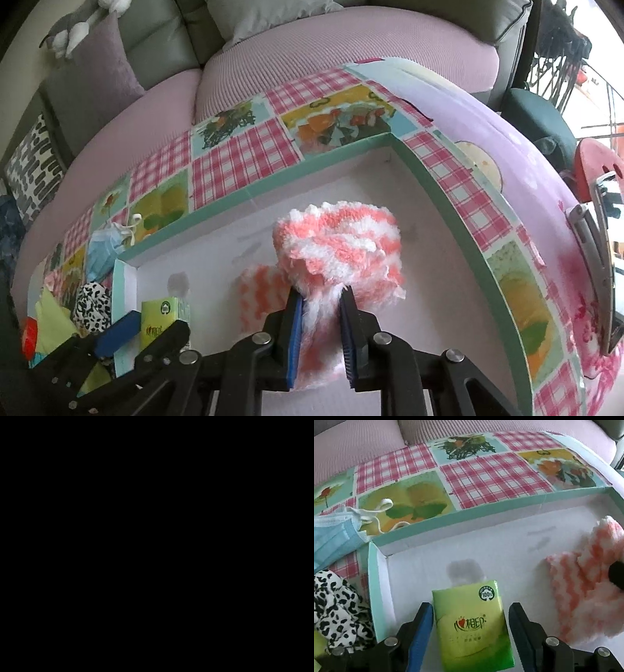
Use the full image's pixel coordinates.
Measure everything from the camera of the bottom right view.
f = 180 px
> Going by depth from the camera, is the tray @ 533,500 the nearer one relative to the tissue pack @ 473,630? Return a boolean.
False
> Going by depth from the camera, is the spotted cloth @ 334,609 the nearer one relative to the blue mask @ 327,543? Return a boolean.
True
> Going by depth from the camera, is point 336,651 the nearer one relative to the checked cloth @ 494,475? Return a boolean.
True
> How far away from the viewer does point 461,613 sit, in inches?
Approximately 4.4 inches.
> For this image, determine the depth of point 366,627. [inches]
Approximately 4.3 inches.
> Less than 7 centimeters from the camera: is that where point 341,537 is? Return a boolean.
False
